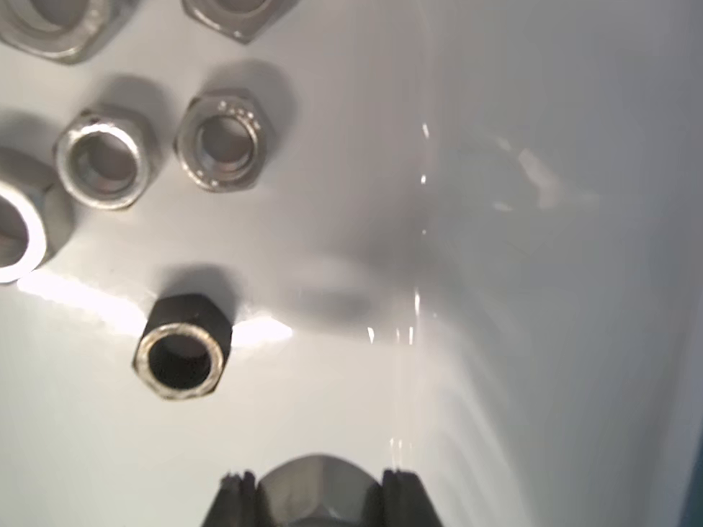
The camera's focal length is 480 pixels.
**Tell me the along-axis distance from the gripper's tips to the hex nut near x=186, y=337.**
Around 31 mm forward.

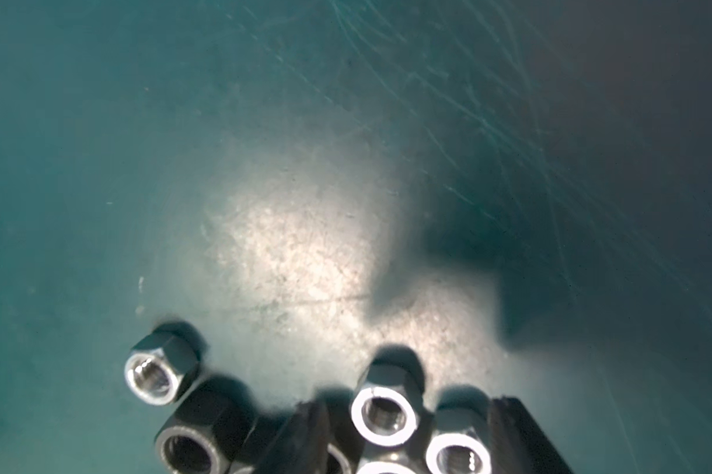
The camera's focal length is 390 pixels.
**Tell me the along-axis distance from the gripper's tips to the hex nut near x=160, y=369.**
Around 30 mm forward.

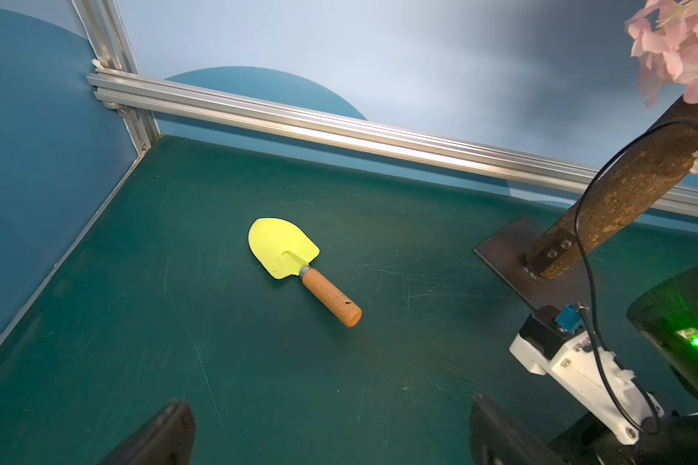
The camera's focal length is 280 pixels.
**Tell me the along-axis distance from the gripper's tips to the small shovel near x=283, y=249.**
Around 254 mm forward.

